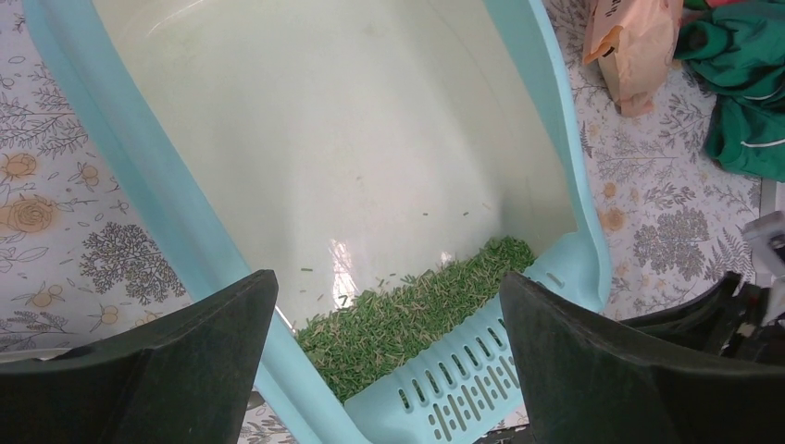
Looking at the gripper, is the paper bag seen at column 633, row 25 off to its left or its right? Return JSON.
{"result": "right"}
In the photo, does the litter box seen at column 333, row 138 appear to the left of the hand? Return JSON.
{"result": true}
The litter box: still ahead of the fingertips after they advance 40 cm in the direction they face? Return JSON.
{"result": false}
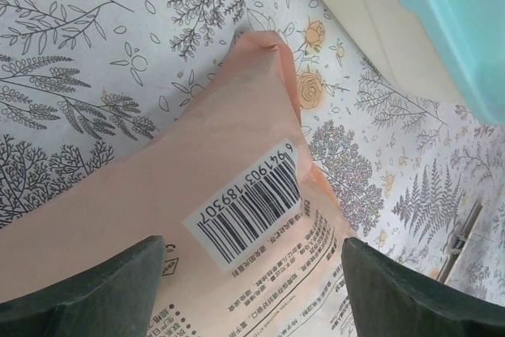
Looking at the gripper, is the light-teal plastic litter box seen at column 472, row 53 off to its left or its right? Return JSON.
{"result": "right"}
In the photo, does the peach-pink litter bag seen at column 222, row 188 appear to the left of the hand? Return JSON.
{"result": true}
The light-teal plastic litter box: still ahead of the fingertips after they advance 20 cm in the direction they face? Return JSON.
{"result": false}
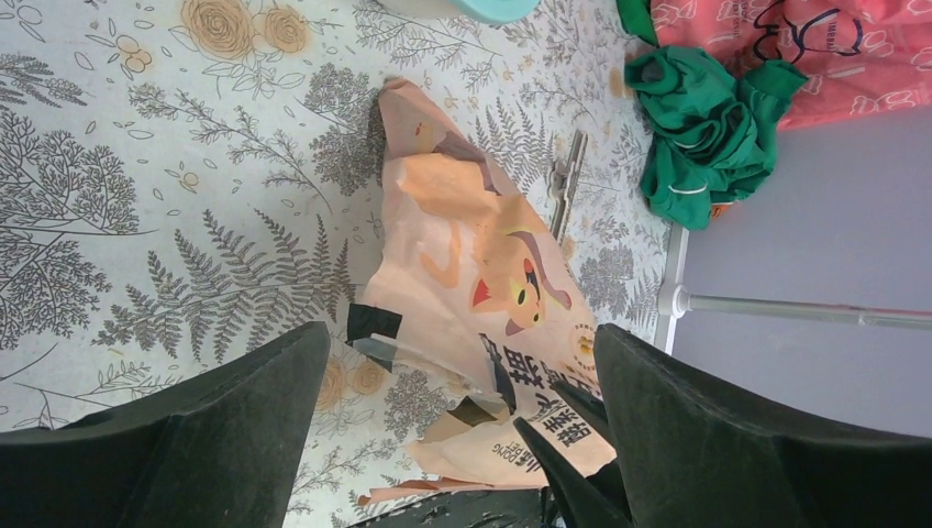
The paper bag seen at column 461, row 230: still ahead of the fingertips after they advance 9 cm in the direction they face? Return JSON.
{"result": true}
